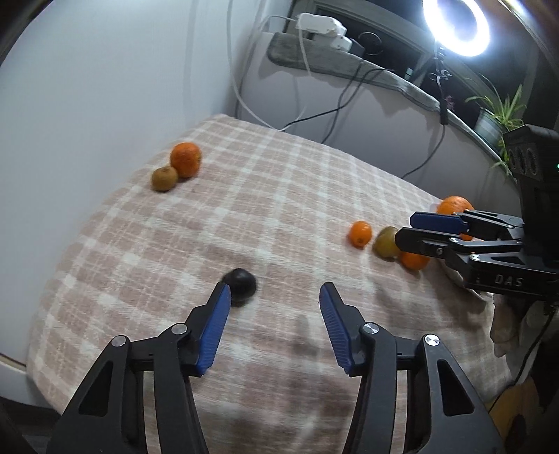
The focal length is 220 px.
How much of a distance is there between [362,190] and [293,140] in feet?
0.480

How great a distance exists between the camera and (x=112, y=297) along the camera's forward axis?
11.5 centimetres

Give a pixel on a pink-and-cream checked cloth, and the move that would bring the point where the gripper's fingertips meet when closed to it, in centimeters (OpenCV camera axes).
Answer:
[244, 195], offset (-3.2, -7.3, 8.9)

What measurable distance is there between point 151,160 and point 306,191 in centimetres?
20.0

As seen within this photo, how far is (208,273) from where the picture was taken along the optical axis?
152mm

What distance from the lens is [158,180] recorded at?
0.187 metres

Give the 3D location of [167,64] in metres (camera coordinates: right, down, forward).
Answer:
(-0.127, -0.197, 0.170)

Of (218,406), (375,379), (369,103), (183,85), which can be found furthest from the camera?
(369,103)

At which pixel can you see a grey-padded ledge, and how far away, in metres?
(332,59), 0.352 metres

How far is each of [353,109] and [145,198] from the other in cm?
48.4

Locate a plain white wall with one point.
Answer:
(87,87)

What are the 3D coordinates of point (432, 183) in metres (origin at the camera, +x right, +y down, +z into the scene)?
(0.473, -0.147, 0.510)

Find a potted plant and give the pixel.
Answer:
(499, 111)

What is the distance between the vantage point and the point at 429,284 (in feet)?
0.649

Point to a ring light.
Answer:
(456, 24)

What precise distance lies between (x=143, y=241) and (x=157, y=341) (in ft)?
0.369

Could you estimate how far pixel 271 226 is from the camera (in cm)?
19.8

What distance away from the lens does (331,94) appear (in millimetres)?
420

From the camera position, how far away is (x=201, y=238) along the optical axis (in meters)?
0.170

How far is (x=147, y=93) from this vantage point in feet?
0.550

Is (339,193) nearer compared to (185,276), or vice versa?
(185,276)

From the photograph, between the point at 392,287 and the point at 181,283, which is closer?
the point at 181,283
